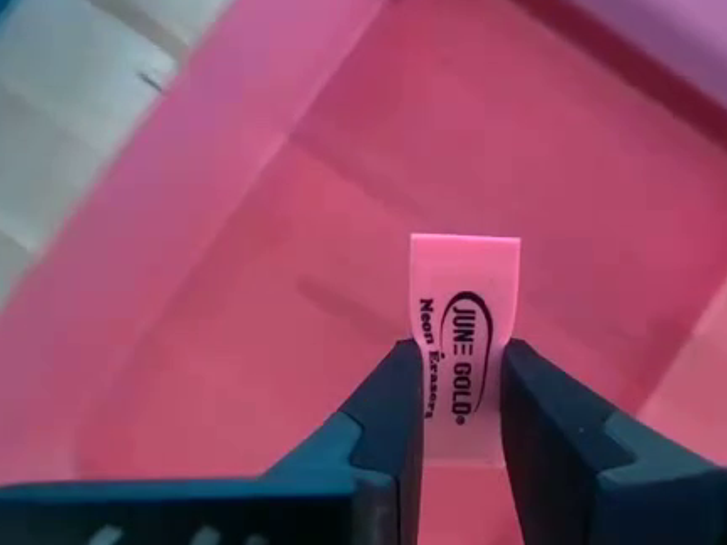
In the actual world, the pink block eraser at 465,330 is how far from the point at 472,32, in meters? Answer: 0.146 meters
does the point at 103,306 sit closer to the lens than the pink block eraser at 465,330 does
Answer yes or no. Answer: no
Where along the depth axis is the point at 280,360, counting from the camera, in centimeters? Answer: 20.1 centimeters
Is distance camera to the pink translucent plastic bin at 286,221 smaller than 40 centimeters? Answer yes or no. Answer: yes
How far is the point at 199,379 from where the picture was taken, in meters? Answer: 0.202 meters
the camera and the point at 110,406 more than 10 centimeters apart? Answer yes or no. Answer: yes
